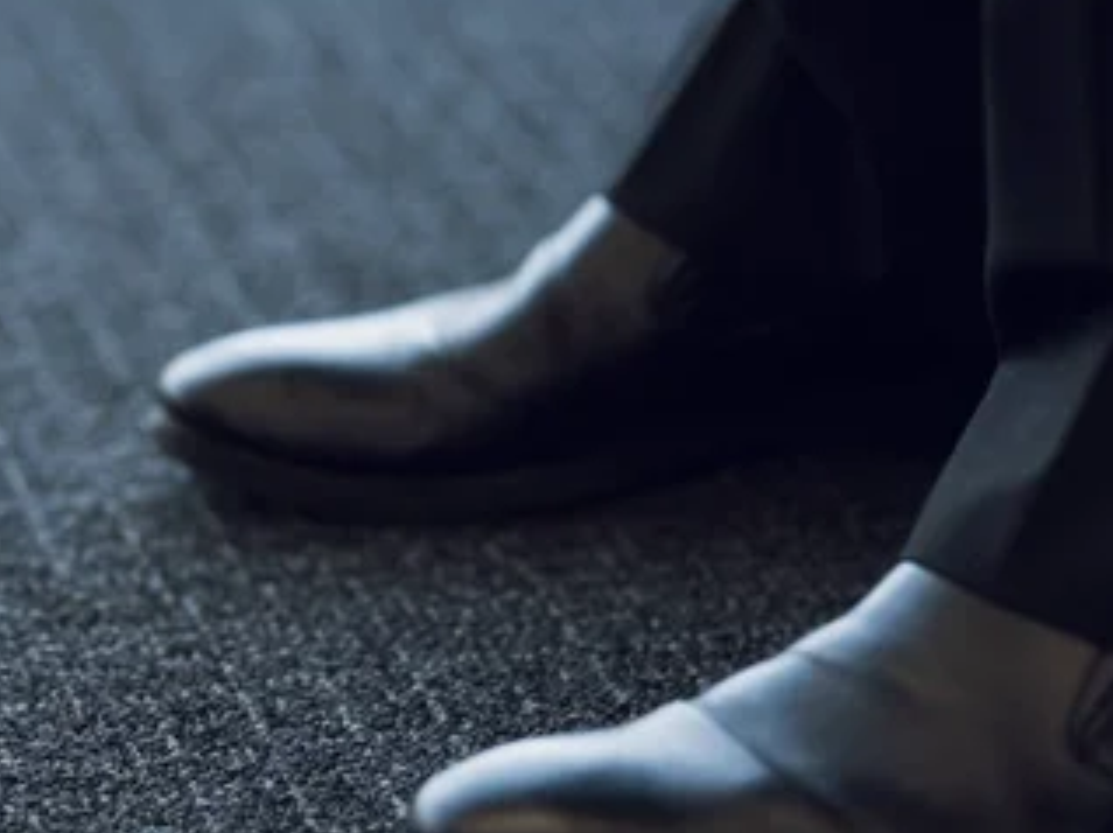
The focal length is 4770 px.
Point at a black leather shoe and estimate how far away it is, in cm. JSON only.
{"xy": [540, 383], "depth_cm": 139.1}
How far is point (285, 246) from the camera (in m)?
1.622
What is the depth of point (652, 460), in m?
1.413
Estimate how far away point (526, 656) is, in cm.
132.4
